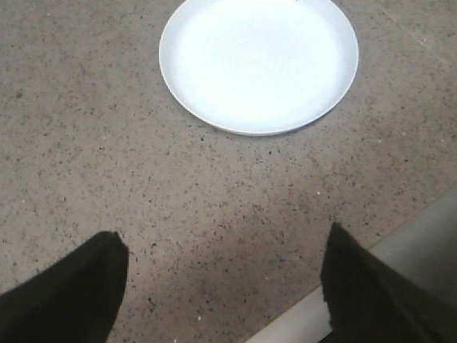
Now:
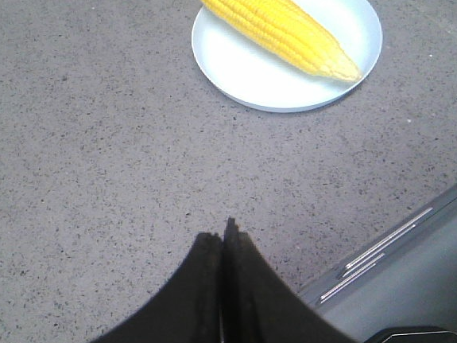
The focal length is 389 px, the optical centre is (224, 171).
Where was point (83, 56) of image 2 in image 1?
[39, 69]
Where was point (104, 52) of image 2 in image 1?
[62, 65]
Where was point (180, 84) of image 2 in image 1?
[144, 101]
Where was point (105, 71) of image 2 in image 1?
[63, 86]
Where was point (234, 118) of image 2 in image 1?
[202, 138]
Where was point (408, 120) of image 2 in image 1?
[379, 140]
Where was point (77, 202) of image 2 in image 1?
[35, 234]
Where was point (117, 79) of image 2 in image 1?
[76, 95]
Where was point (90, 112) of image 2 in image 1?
[47, 133]
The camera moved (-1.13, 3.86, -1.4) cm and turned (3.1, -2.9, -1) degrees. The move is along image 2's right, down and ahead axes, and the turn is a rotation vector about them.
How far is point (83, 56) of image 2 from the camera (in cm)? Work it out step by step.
In image 1: (39, 69)
Lens distortion: small
Corrected for the turn = (39, 69) rotated by (-3.1, 2.9, 1) degrees = (66, 90)
Disparity in y = 90 − 56 = 34 px
Pixels from centre = 90 − 171 = -81 px
Depth = (focal length × move down − pixels from centre × move ahead) / disparity = (389 × 3.86 − (-81) × (-1.4)) / 34 = (1501.54 − 113.4) / 34 = 1388.14 / 34 = 40.8 cm
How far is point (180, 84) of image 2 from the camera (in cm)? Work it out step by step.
In image 1: (144, 101)
Lens distortion: small
Corrected for the turn = (144, 101) rotated by (-3.1, 2.9, 1) degrees = (166, 122)
Disparity in y = 122 − 84 = 38 px
Pixels from centre = 122 − 171 = -49 px
Depth = (focal length × move down − pixels from centre × move ahead) / disparity = (389 × 3.86 − (-49) × (-1.4)) / 38 = (1501.54 − 68.6) / 38 = 1432.94 / 38 = 37.7 cm
